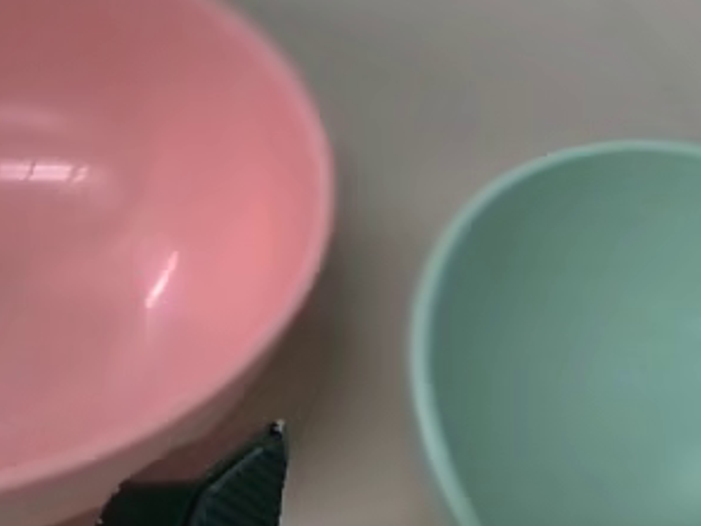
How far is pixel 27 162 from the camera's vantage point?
230mm

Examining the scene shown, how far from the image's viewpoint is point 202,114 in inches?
8.59

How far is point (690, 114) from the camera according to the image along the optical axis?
12.07 inches

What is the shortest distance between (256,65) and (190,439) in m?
0.087

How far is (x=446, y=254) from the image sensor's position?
169mm

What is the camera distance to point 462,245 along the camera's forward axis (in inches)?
6.83

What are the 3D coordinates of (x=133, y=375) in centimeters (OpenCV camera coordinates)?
(-4.6, 2.5, 20.8)

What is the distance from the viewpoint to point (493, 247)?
0.601 feet

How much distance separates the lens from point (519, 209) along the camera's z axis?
18.5cm

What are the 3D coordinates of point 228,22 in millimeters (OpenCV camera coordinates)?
(-25, -51, 209)

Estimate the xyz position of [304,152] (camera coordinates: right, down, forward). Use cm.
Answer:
(-0.9, -2.2, 19.1)

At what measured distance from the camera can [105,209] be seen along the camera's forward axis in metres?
0.227

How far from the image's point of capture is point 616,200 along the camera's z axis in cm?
20.0
